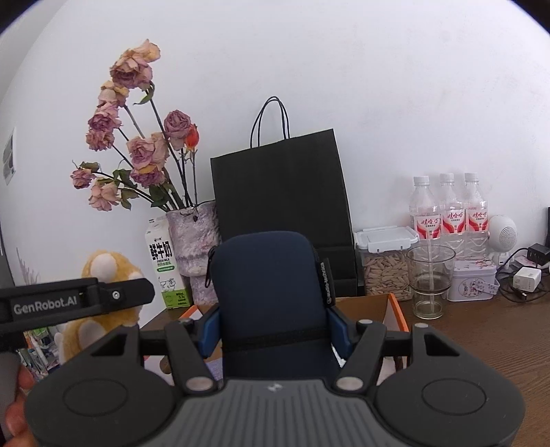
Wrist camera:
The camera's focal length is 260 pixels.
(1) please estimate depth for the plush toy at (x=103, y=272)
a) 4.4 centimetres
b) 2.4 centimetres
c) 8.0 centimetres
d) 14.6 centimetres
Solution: d)
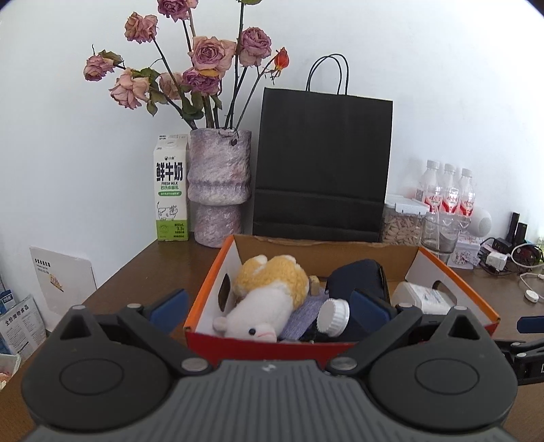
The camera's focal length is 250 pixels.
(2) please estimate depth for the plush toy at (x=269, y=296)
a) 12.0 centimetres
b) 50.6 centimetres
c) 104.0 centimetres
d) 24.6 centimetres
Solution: d)
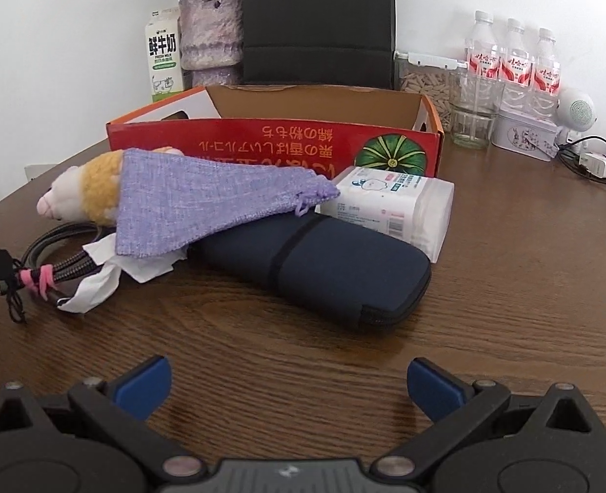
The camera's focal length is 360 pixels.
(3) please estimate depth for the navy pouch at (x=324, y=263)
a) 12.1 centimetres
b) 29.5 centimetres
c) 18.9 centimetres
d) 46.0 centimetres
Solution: c)
